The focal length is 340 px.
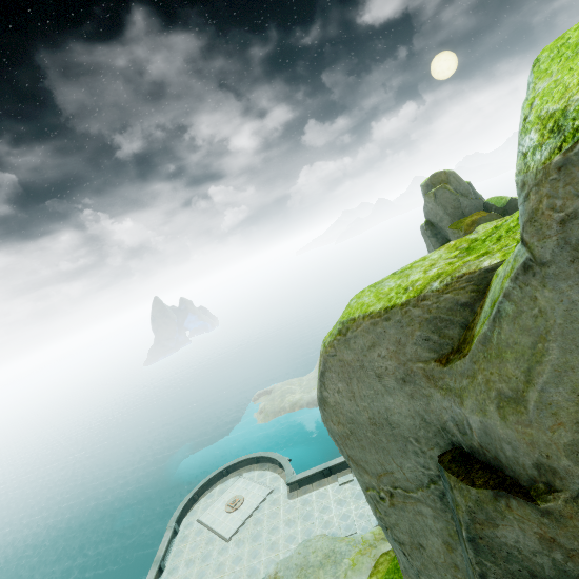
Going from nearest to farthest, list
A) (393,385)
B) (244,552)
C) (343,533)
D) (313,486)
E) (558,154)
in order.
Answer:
(558,154)
(393,385)
(343,533)
(244,552)
(313,486)

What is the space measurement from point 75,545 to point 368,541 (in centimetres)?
7945

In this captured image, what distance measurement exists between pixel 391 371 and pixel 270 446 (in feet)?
221

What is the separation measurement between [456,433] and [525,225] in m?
1.48

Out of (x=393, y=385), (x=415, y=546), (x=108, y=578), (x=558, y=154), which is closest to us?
(x=558, y=154)

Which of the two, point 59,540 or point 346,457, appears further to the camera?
point 59,540

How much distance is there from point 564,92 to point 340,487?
32.7 m

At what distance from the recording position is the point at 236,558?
87.1ft

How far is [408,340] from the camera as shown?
254 centimetres

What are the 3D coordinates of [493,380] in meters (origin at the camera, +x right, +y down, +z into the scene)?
(1.12, 0.50, 1.91)

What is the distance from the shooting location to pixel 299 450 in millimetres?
58578

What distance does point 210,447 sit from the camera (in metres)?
70.8

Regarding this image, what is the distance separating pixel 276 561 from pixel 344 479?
318 inches

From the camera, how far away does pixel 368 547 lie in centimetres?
2233

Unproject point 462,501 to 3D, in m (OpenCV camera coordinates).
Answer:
(1.05, 1.28, 2.12)

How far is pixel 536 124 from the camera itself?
1.72m

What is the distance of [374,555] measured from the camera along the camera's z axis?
71.2ft

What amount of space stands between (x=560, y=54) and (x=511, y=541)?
2759 mm

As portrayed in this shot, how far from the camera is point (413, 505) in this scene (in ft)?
9.78

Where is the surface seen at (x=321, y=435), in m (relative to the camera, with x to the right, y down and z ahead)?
(5.72, 26.40, 62.23)

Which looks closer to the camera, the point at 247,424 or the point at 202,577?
the point at 202,577

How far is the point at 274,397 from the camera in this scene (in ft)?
246

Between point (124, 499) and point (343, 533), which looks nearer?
point (343, 533)
